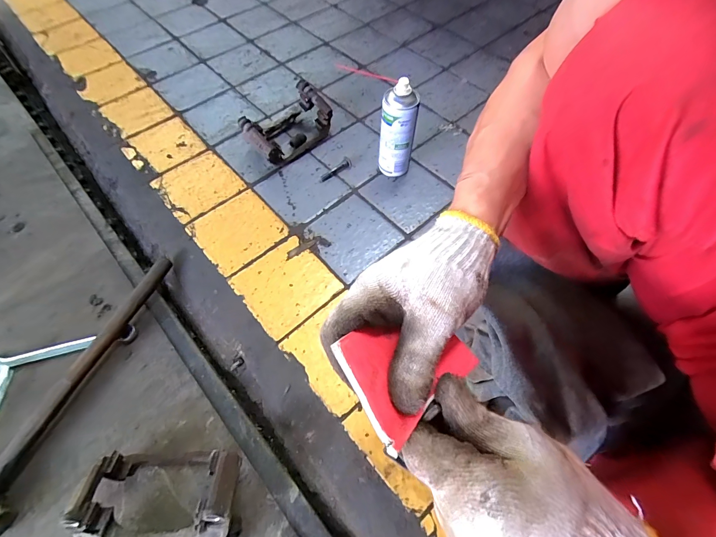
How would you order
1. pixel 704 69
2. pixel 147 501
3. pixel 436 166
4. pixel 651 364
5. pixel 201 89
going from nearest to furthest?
pixel 704 69, pixel 651 364, pixel 147 501, pixel 436 166, pixel 201 89

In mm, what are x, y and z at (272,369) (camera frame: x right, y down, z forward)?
(-132, 157, 524)

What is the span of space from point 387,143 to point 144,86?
684 mm

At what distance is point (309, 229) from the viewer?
0.649m

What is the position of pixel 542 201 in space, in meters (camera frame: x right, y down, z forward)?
(0.177, -0.065, 0.323)

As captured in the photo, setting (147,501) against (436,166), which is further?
(436,166)

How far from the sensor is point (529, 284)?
0.486 m

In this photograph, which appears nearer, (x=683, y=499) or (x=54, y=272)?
(x=683, y=499)

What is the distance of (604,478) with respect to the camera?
333 millimetres

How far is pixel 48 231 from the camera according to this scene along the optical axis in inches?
26.78

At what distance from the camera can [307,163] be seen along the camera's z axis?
0.732 meters

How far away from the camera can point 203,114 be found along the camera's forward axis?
0.806 meters

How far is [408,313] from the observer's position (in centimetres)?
22.9

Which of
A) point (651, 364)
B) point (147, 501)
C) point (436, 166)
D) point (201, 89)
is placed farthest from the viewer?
point (201, 89)

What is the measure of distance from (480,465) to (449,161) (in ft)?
2.140

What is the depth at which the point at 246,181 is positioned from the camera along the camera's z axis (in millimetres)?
711

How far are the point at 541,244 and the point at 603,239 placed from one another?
0.112 m

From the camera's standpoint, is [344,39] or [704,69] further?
[344,39]

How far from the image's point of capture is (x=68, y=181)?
2.422ft

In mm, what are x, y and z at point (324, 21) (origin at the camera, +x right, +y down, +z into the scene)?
(-101, -756, 1031)

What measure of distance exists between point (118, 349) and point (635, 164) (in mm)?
696

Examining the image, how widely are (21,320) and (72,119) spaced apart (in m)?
0.534

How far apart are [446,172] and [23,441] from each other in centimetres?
83.5
